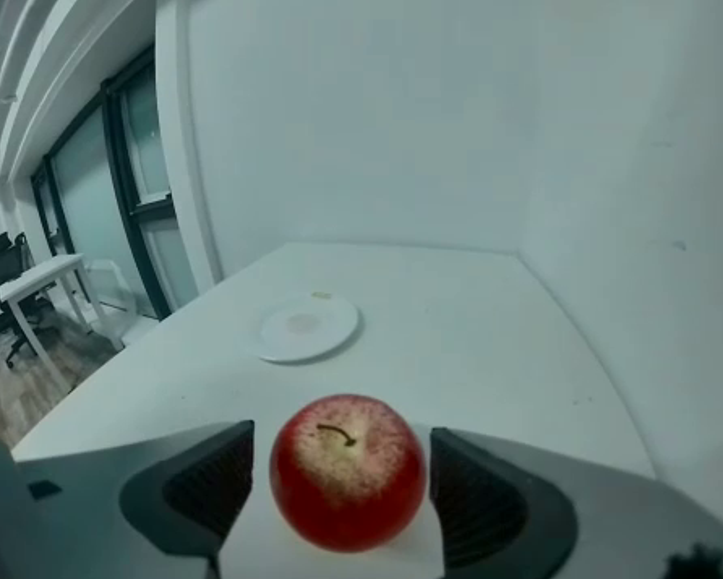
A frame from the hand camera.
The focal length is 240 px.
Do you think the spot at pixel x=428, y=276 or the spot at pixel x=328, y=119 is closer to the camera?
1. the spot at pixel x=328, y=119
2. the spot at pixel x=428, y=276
2.
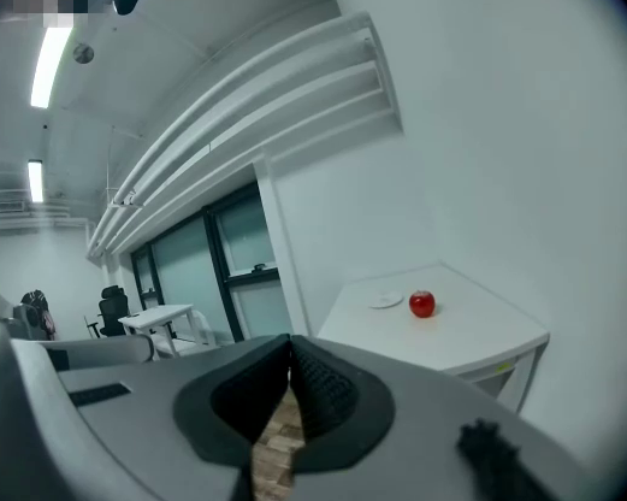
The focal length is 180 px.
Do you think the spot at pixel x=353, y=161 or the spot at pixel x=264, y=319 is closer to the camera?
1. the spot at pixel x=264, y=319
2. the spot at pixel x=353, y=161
2.
